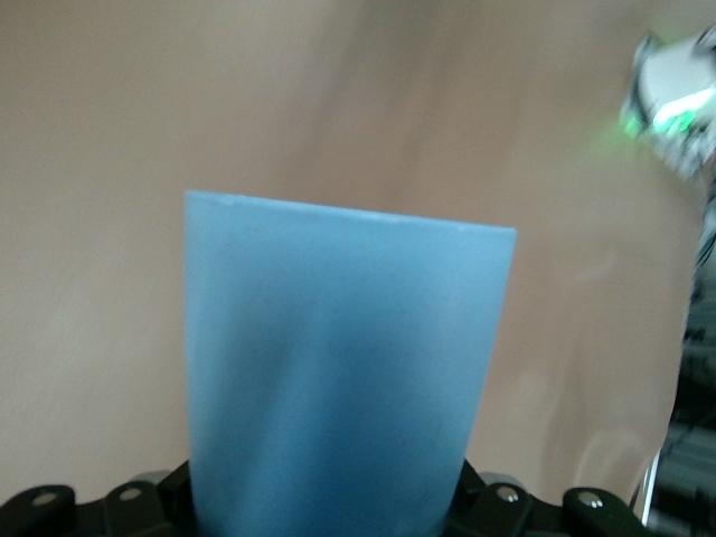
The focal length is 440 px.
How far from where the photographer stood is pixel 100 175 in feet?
1.37

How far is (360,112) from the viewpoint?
1.775ft

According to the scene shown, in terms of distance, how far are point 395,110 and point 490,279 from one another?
0.52m

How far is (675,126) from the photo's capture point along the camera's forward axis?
0.77m

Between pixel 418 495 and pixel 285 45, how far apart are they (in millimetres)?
534

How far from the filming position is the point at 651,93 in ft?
2.47

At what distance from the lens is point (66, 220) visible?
1.322ft

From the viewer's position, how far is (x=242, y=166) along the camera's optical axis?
1.557ft

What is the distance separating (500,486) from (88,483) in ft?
1.38

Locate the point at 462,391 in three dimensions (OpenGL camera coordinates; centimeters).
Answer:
(2.1, -2.5, -9.1)

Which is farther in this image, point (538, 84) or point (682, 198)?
point (682, 198)

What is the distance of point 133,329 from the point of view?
416 millimetres

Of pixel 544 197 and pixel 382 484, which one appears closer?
pixel 382 484

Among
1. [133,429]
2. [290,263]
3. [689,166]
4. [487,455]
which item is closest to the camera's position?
[290,263]

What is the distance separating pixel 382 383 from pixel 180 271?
404mm

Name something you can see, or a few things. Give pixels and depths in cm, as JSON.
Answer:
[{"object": "cup", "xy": [341, 379], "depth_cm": 8.0}]

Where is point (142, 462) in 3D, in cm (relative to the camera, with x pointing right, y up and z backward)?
(-20.8, -18.0, -40.8)

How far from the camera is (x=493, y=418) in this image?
22.55 inches
